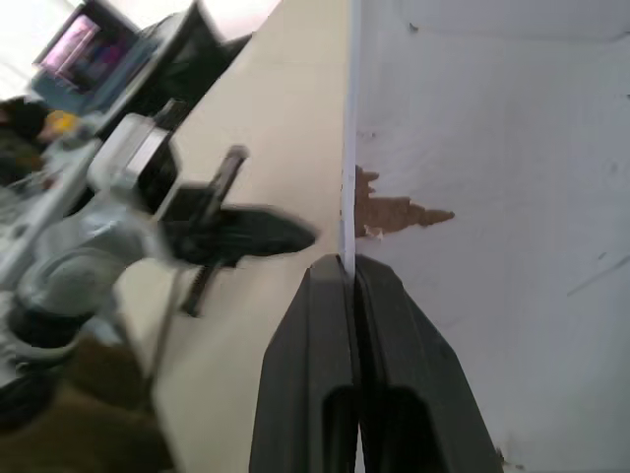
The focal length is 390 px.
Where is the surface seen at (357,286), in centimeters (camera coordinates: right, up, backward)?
(1.0, -1.0, -7.8)

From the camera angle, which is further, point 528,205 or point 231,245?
point 231,245

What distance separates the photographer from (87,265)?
281 mm

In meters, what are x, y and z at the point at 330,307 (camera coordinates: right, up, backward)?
(0.004, -0.013, -0.071)

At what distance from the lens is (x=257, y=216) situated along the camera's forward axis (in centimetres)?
25.9

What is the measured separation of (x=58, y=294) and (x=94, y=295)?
0.02 metres

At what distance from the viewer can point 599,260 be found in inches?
5.67

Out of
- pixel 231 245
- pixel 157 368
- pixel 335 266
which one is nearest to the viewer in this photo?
pixel 335 266

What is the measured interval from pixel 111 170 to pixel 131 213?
0.04 meters

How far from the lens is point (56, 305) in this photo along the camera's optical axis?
11.19 inches

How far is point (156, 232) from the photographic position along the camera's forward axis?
10.41 inches

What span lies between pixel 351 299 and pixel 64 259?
27.0 cm

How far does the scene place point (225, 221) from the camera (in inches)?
10.27

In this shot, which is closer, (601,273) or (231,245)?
(601,273)

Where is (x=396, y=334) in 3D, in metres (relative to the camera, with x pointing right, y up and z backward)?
(0.015, -0.017, -0.065)

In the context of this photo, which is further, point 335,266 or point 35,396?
point 35,396

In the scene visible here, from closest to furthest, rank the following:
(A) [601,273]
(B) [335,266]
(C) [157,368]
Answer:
(B) [335,266], (A) [601,273], (C) [157,368]

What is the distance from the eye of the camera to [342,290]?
0.245 feet

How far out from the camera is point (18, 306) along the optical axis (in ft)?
0.94

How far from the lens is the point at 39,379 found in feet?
0.99

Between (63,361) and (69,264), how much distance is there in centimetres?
9.4

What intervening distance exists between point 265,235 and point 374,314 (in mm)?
189

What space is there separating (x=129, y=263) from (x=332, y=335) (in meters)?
0.28
